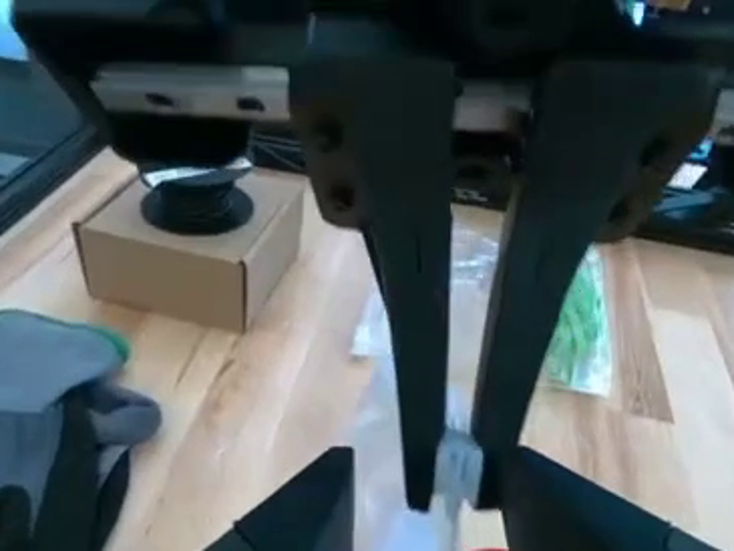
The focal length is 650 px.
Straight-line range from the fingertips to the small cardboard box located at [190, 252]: 29.2 centimeters.
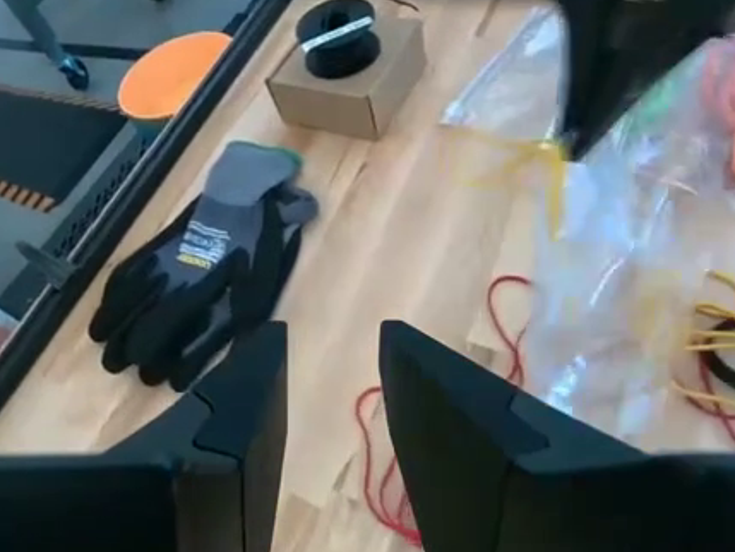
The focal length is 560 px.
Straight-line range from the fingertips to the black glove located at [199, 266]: 34.8 centimeters.
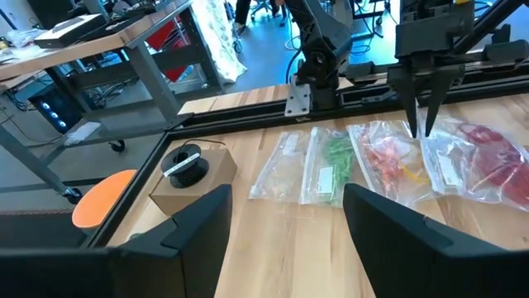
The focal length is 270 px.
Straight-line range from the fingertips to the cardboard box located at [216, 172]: 32.5 centimeters.
